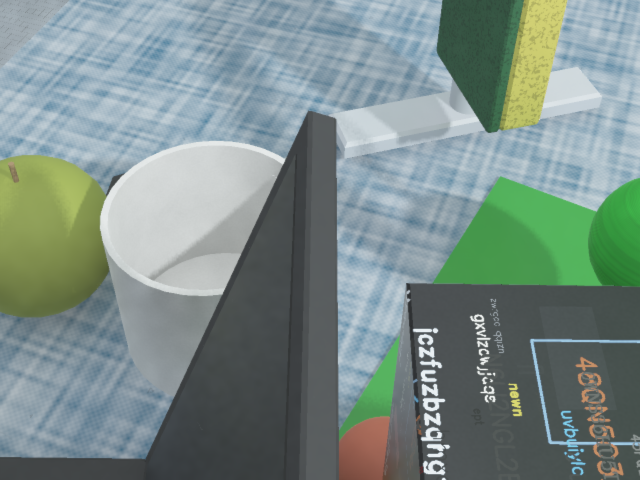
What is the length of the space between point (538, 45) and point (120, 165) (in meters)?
0.237

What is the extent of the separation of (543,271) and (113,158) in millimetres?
244

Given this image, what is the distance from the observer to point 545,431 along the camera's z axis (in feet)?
0.620

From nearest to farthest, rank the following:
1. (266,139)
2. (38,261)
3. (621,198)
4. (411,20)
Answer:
(621,198)
(38,261)
(266,139)
(411,20)

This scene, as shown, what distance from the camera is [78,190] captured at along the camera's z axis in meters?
0.412

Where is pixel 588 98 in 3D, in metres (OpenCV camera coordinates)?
(0.158, -0.083, 0.542)

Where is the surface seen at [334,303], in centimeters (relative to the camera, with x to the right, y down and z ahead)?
(0.3, 1.4, 20.1)

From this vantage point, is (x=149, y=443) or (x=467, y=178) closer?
(x=149, y=443)

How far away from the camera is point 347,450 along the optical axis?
0.352 metres

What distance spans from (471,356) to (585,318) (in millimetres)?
29

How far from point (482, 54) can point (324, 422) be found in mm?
298

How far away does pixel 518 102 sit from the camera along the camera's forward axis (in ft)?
1.450

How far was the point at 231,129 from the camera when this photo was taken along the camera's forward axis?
0.539m

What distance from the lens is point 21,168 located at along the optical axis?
411mm

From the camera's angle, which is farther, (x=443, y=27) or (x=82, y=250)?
(x=443, y=27)

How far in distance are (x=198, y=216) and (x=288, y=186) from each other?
0.687 feet

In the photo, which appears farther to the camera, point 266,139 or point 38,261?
point 266,139

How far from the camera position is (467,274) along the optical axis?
46.2 centimetres

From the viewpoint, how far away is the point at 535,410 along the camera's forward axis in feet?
0.631

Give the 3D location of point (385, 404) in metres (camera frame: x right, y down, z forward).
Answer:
(0.029, 0.073, 0.409)

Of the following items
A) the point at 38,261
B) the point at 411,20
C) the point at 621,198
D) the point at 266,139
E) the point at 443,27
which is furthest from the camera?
the point at 411,20

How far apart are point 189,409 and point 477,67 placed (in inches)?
9.24

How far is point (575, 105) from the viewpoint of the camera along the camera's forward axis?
54.2cm
